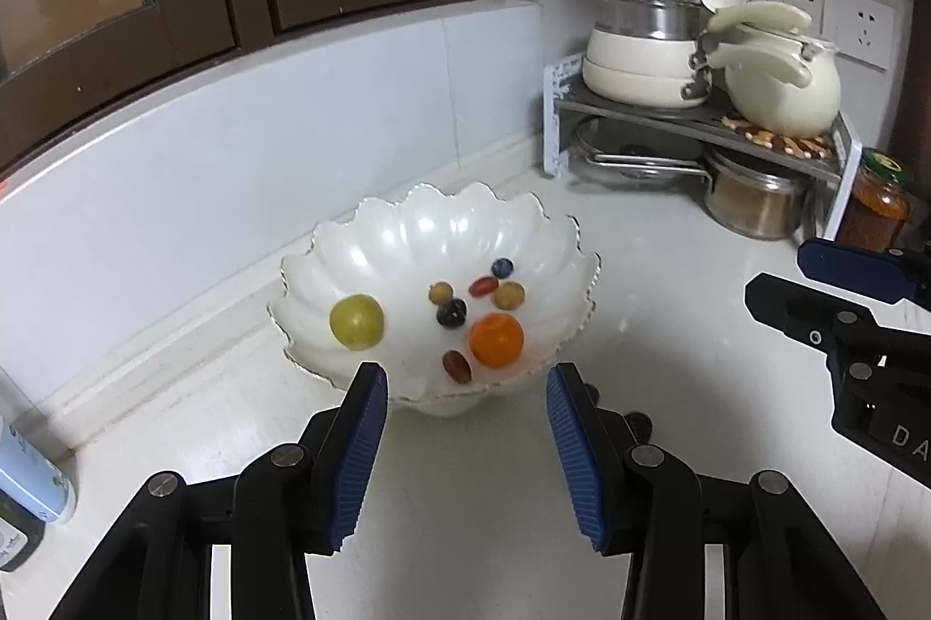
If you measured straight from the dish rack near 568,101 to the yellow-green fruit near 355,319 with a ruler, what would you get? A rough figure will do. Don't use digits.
thirty-eight centimetres
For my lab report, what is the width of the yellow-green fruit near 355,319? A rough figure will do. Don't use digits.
five centimetres
